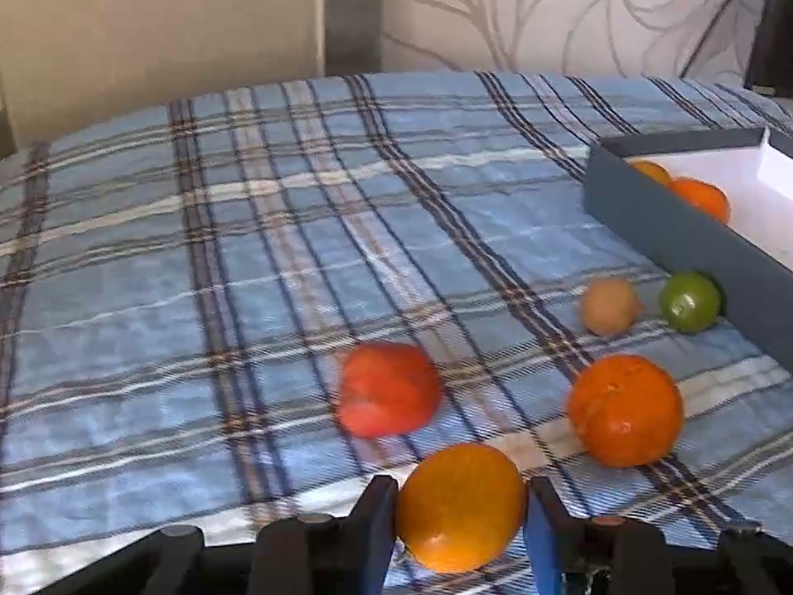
Which way does the red fruit at (391, 382) slide in the picture if it's pulled away from the brown fruit at (608, 307), right or left?
Answer: left
Making a two-panel strip of the brown fruit at (608, 307) and the red fruit at (391, 382) arranged as they are in the photo, which panel goes on the right, the red fruit at (391, 382) or the brown fruit at (608, 307)?
Answer: the brown fruit
